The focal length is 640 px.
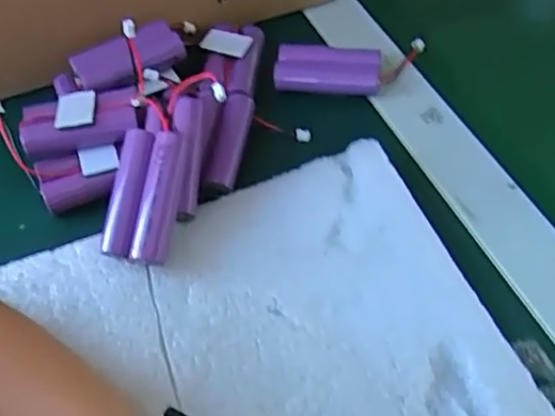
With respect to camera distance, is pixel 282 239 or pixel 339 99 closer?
pixel 282 239

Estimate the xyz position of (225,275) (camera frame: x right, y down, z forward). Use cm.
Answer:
(-2.6, 3.4, 31.9)

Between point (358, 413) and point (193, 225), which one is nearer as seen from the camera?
point (358, 413)

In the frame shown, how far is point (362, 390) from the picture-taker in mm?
283

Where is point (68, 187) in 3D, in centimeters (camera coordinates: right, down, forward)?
(-11.7, -1.2, 35.6)

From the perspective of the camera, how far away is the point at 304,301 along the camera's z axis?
0.309 m

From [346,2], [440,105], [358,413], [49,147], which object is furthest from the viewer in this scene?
[346,2]

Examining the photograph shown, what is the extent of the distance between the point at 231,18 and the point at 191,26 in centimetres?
2.9

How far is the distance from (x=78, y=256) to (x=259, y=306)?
3.96 inches

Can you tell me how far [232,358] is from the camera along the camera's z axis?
0.965 ft

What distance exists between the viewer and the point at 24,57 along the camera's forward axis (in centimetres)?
42.1

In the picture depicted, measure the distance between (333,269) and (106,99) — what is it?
167 millimetres

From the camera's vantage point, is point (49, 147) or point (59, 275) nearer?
point (59, 275)

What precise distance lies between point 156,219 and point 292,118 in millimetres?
133

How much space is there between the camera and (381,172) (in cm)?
34.9

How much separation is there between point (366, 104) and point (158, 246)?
0.172m

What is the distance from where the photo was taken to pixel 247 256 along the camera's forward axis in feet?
1.070

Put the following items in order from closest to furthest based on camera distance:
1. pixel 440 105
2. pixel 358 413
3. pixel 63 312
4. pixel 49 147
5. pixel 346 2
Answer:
pixel 358 413 < pixel 63 312 < pixel 49 147 < pixel 440 105 < pixel 346 2

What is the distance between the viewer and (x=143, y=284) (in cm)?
31.5

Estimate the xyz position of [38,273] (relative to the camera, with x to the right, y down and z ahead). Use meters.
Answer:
(-0.123, 0.034, 0.326)

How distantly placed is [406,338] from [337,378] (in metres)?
0.037

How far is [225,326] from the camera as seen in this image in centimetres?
30.3

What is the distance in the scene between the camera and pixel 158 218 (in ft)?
1.028
